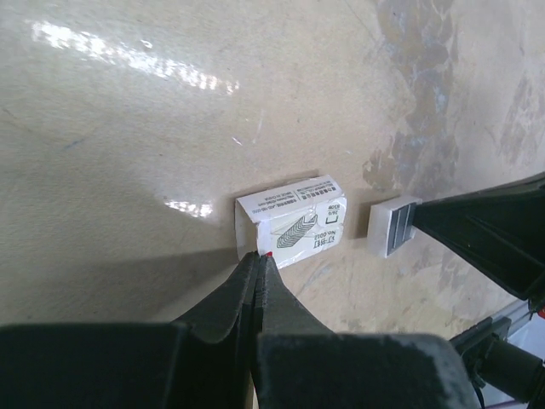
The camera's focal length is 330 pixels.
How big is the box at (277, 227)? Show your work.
Actual size ≈ 5.7 cm
Edges: (235, 239), (346, 210)
Apparent size = √((346 - 235)² + (239 - 210)²) = 115 px
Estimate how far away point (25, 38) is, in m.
0.089
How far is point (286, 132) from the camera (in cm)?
15.3
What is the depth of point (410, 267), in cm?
27.4
